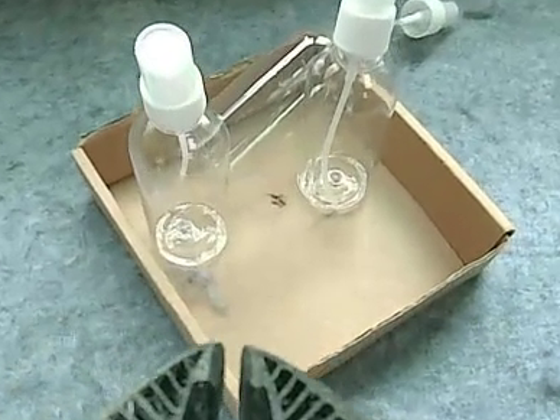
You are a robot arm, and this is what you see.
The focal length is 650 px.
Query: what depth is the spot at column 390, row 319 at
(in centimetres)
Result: 28.0 centimetres
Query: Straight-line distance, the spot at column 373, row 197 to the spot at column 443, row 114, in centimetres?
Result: 7.6 centimetres
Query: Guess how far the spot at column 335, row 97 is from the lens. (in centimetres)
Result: 29.0 centimetres
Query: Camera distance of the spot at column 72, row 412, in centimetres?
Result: 29.1 centimetres
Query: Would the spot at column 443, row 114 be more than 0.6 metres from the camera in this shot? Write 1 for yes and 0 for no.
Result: 0
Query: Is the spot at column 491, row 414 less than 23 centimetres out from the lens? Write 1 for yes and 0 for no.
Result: 0
